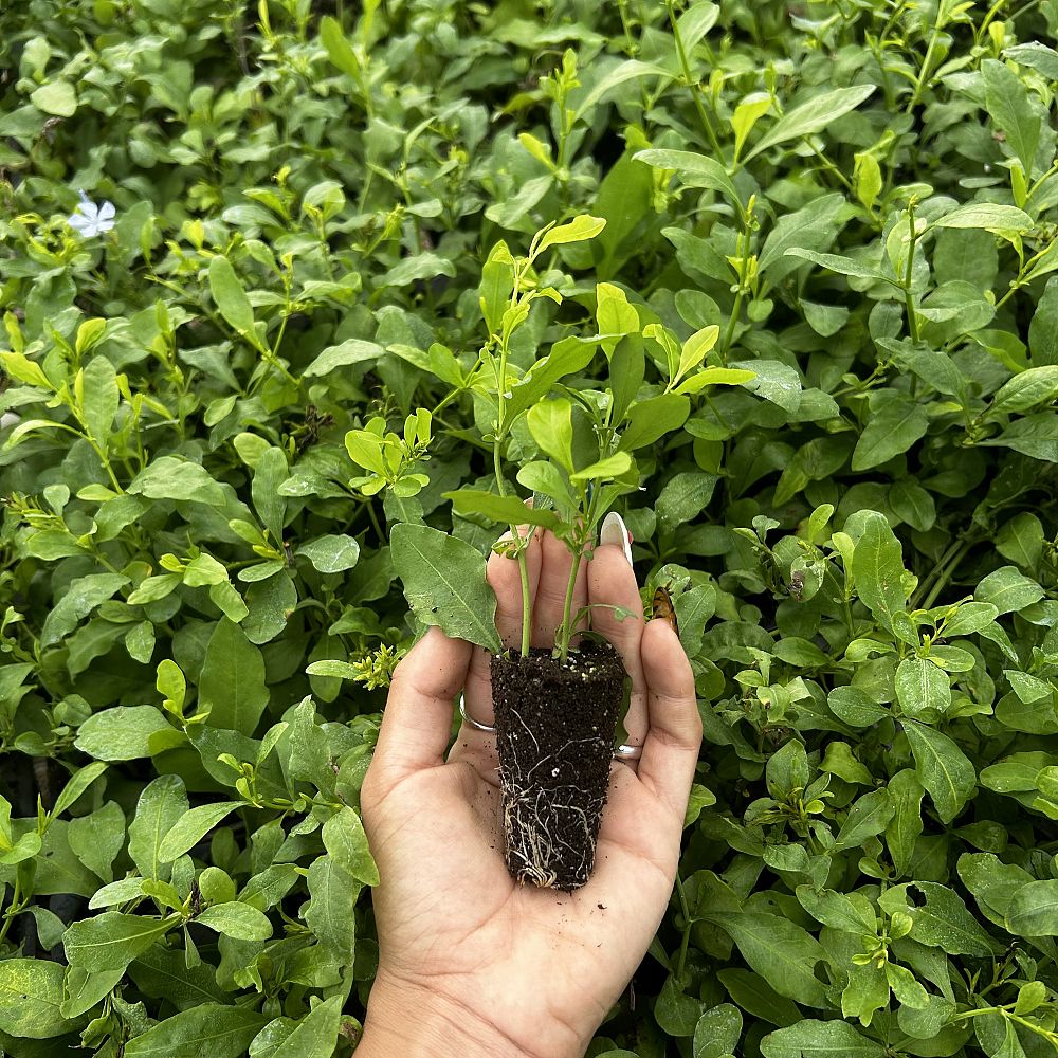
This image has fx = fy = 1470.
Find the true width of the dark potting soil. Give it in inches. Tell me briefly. Approximately 1.2 inches.
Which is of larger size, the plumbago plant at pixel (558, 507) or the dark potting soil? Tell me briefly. the plumbago plant
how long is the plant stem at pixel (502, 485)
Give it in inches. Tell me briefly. About 3.9 inches.
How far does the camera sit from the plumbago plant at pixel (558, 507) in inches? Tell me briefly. Approximately 14.9 inches.
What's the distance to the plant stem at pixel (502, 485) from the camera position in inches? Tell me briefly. Around 15.1 inches.
